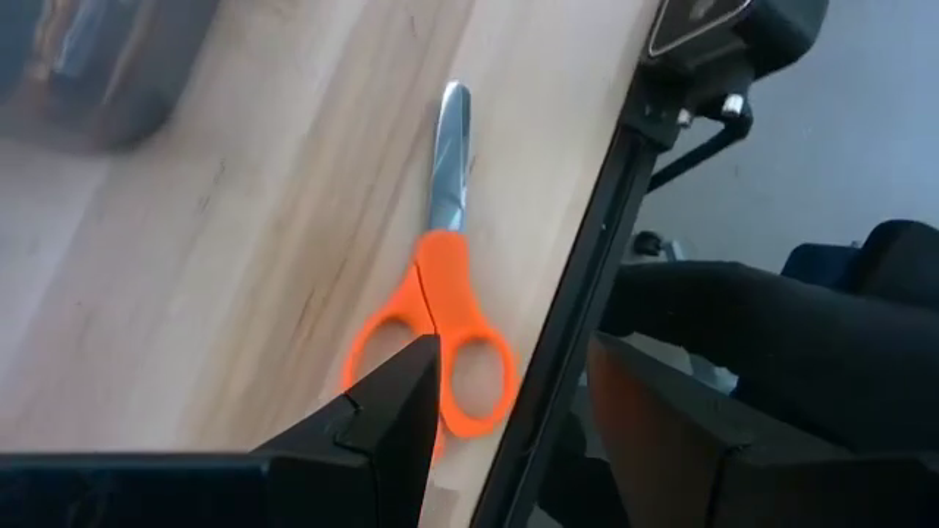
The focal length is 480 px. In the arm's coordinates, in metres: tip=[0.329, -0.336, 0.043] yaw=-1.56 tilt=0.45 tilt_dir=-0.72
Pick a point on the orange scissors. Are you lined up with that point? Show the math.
Orange scissors: pixel (437, 317)
Going straight down, the gripper lands at: (456, 323)
Gap right in the image ≈ -0.007 m
Gap up in the image ≈ 0.002 m
Image right, in the arm's axes = (cos(yaw), sin(yaw)) = (cos(-1.56), sin(-1.56)) = (0.011, -1.000)
Image up, in the arm's axes = (-sin(yaw), cos(yaw)) = (1.000, 0.011)
Move = gap right × image right + gap up × image up = -0.007 × (0.011, -1.000) + 0.002 × (1.000, 0.011) = (0.002, 0.007) m
Target = tip + move = (0.329, -0.336) + (0.002, 0.007) = (0.331, -0.329) m
Distance to move = √(0.002² + 0.007²) = 0.007 m
Lined up (within 0.02 m)? 0.007 < 0.02, so yes
